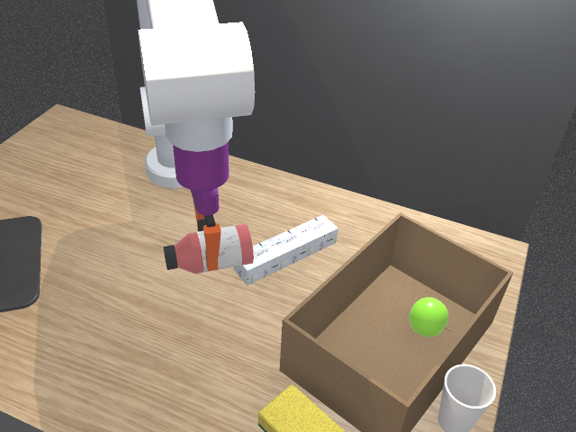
depth from camera for the cup seen at (468, 392)
Answer:
0.847 meters
What is the depth value of the surface at (109, 108)?
Answer:
2.596 meters
Tell me the distance between the bottle seen at (196, 252) and the cup seen at (468, 392).
Answer:
0.427 meters
is the camera less than 2 meters away from the box seen at (288, 248)
Answer:
yep
Okay, the surface at (401, 198) versus the bottle seen at (196, 252): which one's closer to the camera?
Answer:
the bottle seen at (196, 252)
The box seen at (288, 248) to the surface at (401, 198), how far?
Answer:
0.535 meters
Can you tell me whether the surface at (424, 215) or the surface at (361, 273) is closer to the camera?
Answer:
the surface at (361, 273)
Find the distance between the surface at (350, 262) and the camera.
Answer:
0.917 meters
